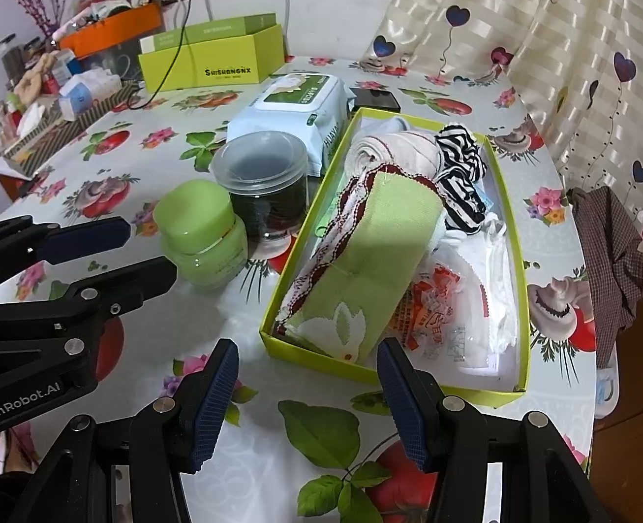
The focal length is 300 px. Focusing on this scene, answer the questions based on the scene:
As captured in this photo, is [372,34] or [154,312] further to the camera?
[372,34]

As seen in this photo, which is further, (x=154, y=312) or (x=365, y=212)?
(x=154, y=312)

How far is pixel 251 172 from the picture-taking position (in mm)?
197

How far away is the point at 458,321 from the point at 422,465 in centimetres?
11.2

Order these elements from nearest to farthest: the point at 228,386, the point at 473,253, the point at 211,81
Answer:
1. the point at 228,386
2. the point at 473,253
3. the point at 211,81

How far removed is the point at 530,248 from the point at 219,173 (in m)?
0.27

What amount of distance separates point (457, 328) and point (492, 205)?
0.12 meters

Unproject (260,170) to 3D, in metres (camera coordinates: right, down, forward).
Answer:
(-0.042, -0.062, 0.198)

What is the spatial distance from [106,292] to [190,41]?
53.4 cm

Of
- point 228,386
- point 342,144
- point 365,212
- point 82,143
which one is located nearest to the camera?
point 228,386

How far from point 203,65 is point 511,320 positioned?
1.944 ft

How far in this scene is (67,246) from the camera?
0.12 metres

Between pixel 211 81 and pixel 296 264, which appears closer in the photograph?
pixel 296 264

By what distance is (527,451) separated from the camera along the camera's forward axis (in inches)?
2.04

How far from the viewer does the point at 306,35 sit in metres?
0.52

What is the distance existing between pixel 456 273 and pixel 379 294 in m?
0.06

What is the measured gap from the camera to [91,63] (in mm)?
488

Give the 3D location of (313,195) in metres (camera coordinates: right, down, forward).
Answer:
(-0.007, -0.057, 0.259)

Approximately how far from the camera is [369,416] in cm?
15.4

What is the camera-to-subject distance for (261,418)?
0.15 m

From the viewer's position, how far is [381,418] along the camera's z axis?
153mm

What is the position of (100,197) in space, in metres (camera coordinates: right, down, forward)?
(-0.257, -0.076, 0.278)

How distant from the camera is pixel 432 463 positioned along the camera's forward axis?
6.1 cm
